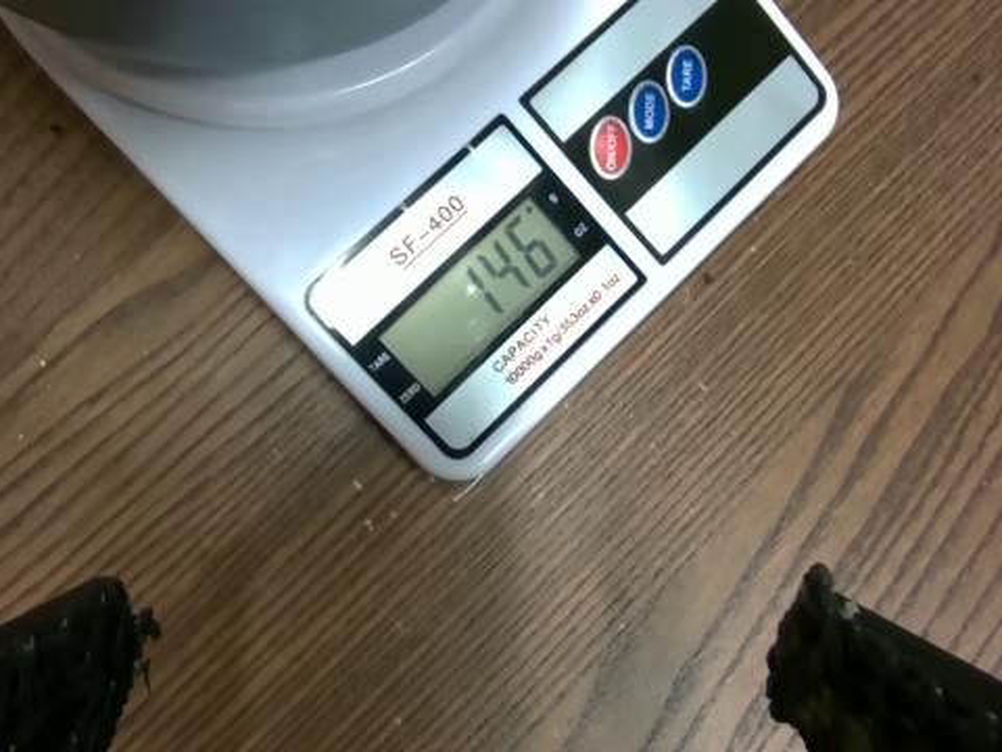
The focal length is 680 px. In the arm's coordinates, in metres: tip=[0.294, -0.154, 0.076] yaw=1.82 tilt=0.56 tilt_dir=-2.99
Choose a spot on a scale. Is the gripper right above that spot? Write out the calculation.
Scale: pixel (489, 230)
Going straight down, the gripper lands at: (447, 537)
Gap right in the image ≈ 0.009 m
Gap up in the image ≈ 0.077 m
Image right, in the arm's axes = (cos(yaw), sin(yaw)) = (cos(1.82), sin(1.82)) = (-0.247, 0.969)
Image up, in the arm's axes = (-sin(yaw), cos(yaw)) = (-0.969, -0.247)
Move = gap right · image right + gap up · image up = 0.009 · (-0.247, 0.969) + 0.077 · (-0.969, -0.247) = (-0.077, -0.010) m
Goal = tip + move = (0.294, -0.154) + (-0.077, -0.010) = (0.217, -0.164) m
Distance to move = √((-0.077)² + (-0.010)²) = 0.078 m
Lined up (within 0.02 m)? 0.078 ≥ 0.02, so no
